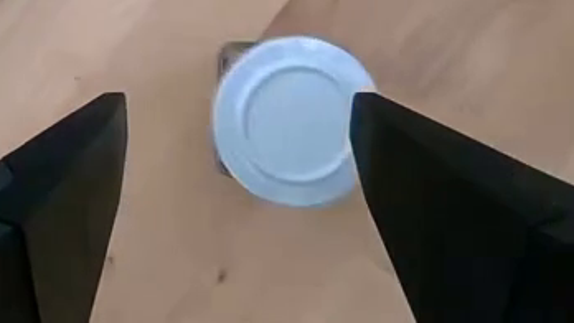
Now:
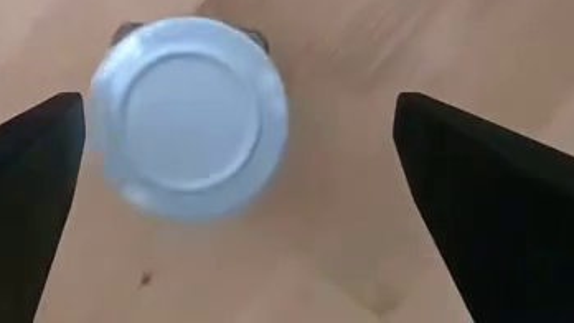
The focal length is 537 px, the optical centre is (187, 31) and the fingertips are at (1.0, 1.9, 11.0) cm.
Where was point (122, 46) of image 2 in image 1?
[241, 63]
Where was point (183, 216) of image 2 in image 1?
[294, 203]
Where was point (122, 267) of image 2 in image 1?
[199, 263]
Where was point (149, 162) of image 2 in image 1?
[267, 157]
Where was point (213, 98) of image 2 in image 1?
[320, 104]
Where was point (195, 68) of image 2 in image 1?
[304, 79]
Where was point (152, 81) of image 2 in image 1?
[269, 91]
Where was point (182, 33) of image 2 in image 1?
[292, 51]
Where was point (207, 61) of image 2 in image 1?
[314, 74]
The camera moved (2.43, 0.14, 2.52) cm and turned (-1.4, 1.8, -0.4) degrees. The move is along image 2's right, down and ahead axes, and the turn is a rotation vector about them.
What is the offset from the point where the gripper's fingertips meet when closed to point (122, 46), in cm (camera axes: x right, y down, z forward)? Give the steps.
In image 1: (241, 63)
Lens distortion: small
Without the rotation = (241, 63) rotated by (1.4, -1.8, 0.4) degrees = (224, 50)
Shift in x = 224 - 122 = 102 px
Pixels from centre = 224 - 187 = 37 px
Depth = (focal length * move right - pixels from centre * move ahead) / shift = (537 * 2.43 - 37 * 2.52) / 102 = (1304.91 - 93.24) / 102 = 1211.67 / 102 = 11.9 cm
Right of the camera = (x - centre x) * depth / focal length = (122 - 187) * 11.9 / 537 = -1.4 cm
Down from the camera = (y - centre y) * depth / focal length = (46 - 31) * 11.9 / 537 = 0.3 cm
Offset = (right, down, depth) - fingertips = (-1.4, 0.3, 11.9) - (1.0, 1.9, 11.0) = (-2.4, -1.6, 0.9) cm
Between the fingers? maybe
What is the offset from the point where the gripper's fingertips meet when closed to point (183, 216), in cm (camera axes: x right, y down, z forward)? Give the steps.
In image 1: (294, 203)
Lens distortion: small
Without the rotation = (294, 203) rotated by (1.4, -1.8, 0.4) degrees = (275, 188)
Shift in x = 275 - 183 = 92 px
Pixels from centre = 275 - 187 = 88 px
Depth = (focal length * move right - pixels from centre * move ahead) / shift = (537 * 2.43 - 88 * 2.52) / 92 = (1304.91 - 221.76) / 92 = 1083.15 / 92 = 11.8 cm
Right of the camera = (x - centre x) * depth / focal length = (183 - 187) * 11.8 / 537 = -0.1 cm
Down from the camera = (y - centre y) * depth / focal length = (216 - 31) * 11.8 / 537 = 4.1 cm
Offset = (right, down, depth) - fingertips = (-0.1, 4.1, 11.8) - (1.0, 1.9, 11.0) = (-1.1, 2.2, 0.8) cm
Between the fingers? no
